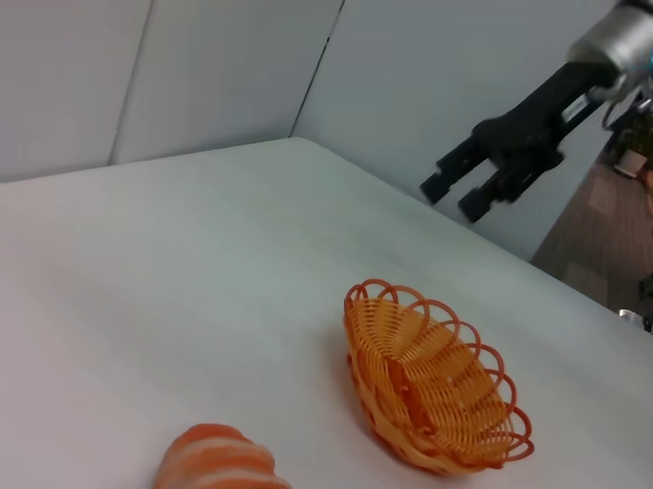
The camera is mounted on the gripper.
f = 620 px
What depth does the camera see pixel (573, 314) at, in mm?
About 720 mm.
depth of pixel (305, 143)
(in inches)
The camera is 35.1 in from pixel (305, 143).
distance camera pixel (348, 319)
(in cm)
44.8 cm from the camera.
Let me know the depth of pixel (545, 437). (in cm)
Roughly 47.9 cm.
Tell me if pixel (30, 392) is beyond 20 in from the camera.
No
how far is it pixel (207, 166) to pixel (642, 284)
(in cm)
It's about 242.9 cm.
